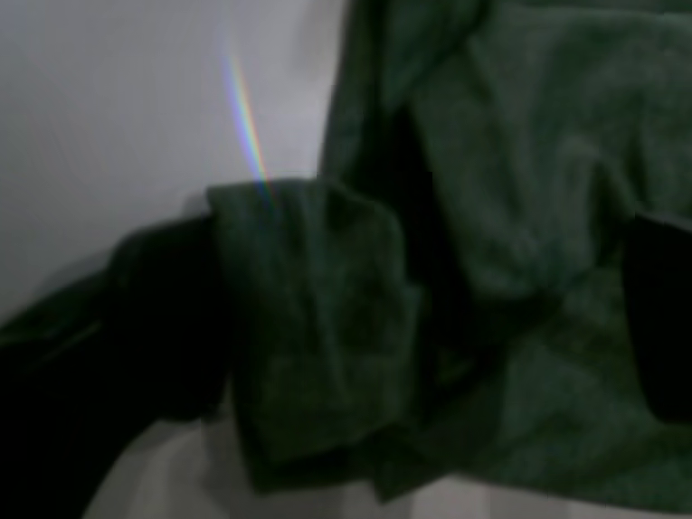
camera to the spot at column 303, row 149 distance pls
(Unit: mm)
Roughly 125 millimetres.
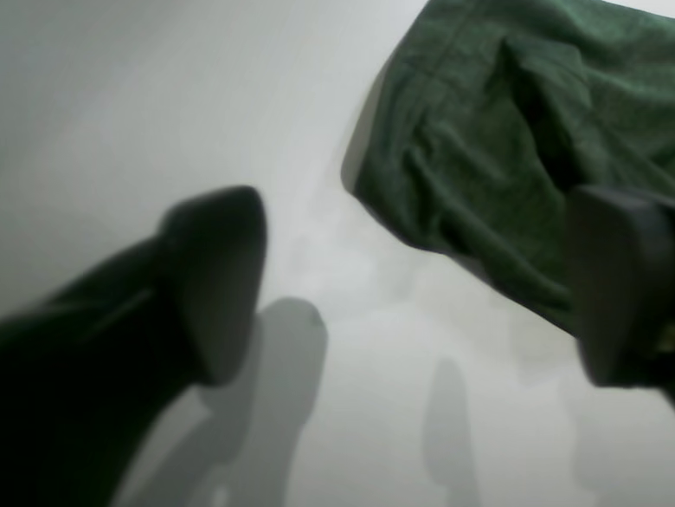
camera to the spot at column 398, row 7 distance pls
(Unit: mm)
Roughly 222 millimetres.
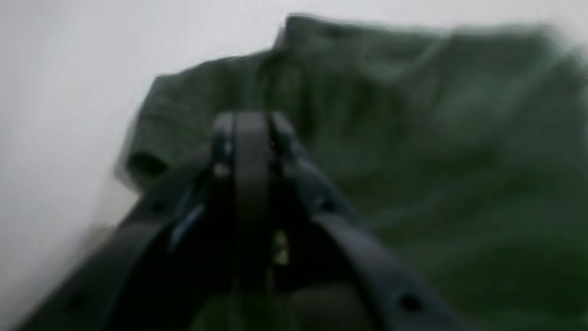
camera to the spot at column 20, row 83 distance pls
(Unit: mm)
Roughly 190 millimetres.
